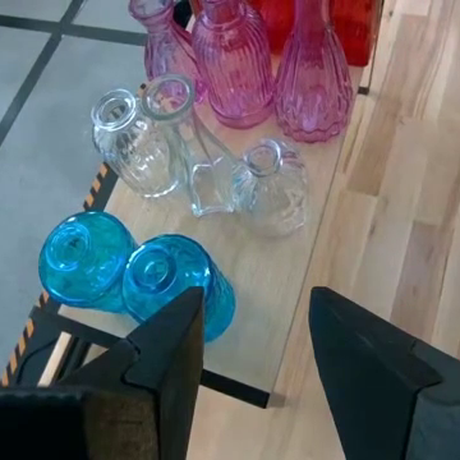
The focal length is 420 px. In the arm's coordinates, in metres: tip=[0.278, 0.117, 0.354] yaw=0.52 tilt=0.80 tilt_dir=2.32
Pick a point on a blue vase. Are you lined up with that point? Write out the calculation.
Blue vase: at (90, 244)
Spot straight below the gripper: (317, 390)
Offset right in the image ~ -0.133 m
Offset up in the image ~ 0.080 m
Image right, in the arm's axes = (cos(yaw), sin(yaw)) = (cos(0.52), sin(0.52)) = (0.868, 0.497)
Image up, in the arm's axes = (-sin(yaw), cos(yaw)) = (-0.497, 0.868)
Move = offset right * image right + offset up * image up = -0.133 * (0.868, 0.497) + 0.080 * (-0.497, 0.868) = (-0.155, 0.003) m
New position = tip + move = (0.278, 0.117) + (-0.155, 0.003) = (0.123, 0.120) m
Length of the move = sqrt((-0.155)**2 + 0.003**2) = 0.155 m
Lined up (within 0.02 m)? 0.155 >= 0.02, so no
